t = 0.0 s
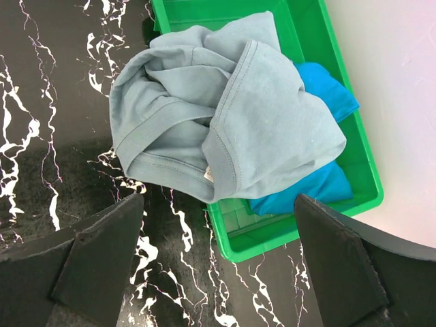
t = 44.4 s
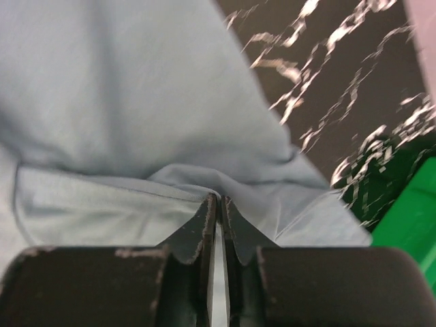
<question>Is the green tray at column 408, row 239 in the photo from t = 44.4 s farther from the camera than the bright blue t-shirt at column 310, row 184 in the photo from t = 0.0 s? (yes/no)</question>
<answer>no</answer>
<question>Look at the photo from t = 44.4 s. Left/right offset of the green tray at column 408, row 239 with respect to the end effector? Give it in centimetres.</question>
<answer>right by 18.9 centimeters</answer>
